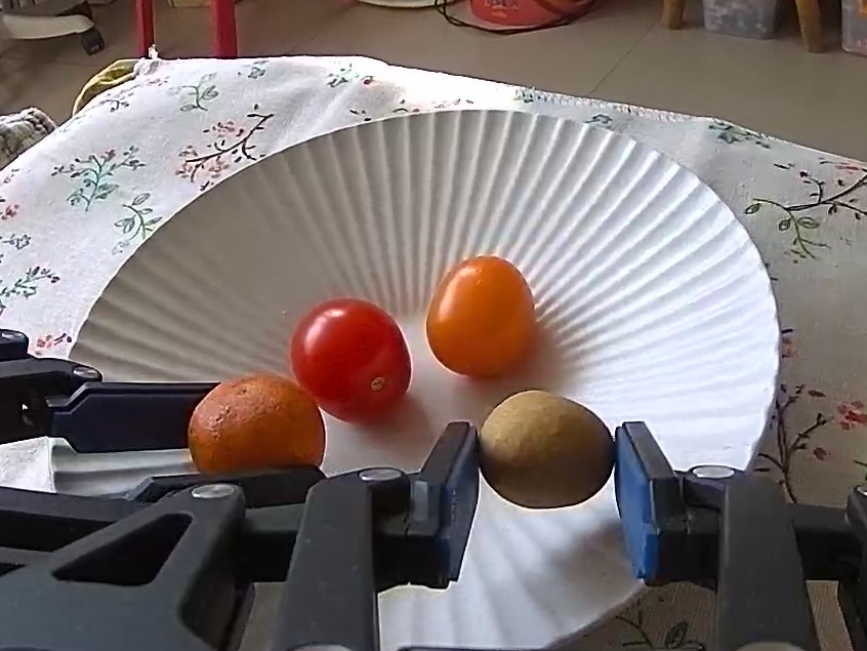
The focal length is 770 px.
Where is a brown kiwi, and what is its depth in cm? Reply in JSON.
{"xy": [546, 449], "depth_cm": 13.3}
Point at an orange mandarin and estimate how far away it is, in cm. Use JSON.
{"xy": [256, 425], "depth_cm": 17.3}
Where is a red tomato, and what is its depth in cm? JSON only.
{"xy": [348, 359], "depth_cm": 20.6}
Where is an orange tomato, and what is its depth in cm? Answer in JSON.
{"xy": [480, 316], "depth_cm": 21.8}
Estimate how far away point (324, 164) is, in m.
0.273
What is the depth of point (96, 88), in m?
0.438
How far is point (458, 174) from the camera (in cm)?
27.1
